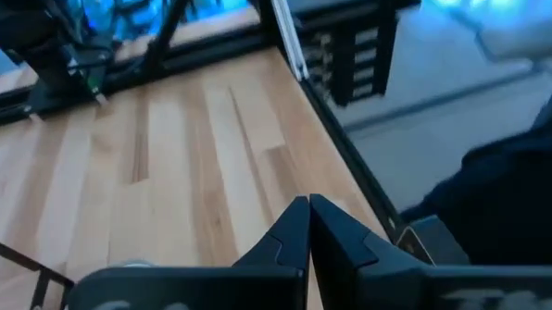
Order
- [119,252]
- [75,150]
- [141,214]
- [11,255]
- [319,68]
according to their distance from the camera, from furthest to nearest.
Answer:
[319,68] > [75,150] > [141,214] > [119,252] > [11,255]

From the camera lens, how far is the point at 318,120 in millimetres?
401

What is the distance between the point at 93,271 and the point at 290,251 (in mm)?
327

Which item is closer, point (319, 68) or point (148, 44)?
point (148, 44)

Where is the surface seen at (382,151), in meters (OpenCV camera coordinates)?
(0.499, -0.018, 1.407)

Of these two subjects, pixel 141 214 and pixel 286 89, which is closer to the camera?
pixel 141 214

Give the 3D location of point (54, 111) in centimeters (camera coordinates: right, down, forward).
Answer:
(-36.8, -7.2, 49.5)

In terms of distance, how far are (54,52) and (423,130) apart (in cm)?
145.1

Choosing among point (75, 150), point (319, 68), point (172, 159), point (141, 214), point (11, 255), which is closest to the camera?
point (11, 255)

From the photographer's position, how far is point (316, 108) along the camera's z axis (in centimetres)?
41.7

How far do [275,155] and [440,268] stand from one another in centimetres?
33.9

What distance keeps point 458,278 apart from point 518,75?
208.3 centimetres

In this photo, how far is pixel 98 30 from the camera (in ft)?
1.811

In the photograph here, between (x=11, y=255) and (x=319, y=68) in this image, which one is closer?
(x=11, y=255)

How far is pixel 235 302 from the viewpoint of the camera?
36 mm

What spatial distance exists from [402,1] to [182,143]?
45.5 cm

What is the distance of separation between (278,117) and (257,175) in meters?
0.101

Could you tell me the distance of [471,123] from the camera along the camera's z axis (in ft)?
4.711

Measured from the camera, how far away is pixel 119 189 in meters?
0.373

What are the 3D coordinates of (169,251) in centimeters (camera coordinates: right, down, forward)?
(-11.1, 10.0, 31.0)

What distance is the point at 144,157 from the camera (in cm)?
40.4

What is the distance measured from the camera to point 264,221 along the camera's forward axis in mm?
316

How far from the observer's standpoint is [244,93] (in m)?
0.464
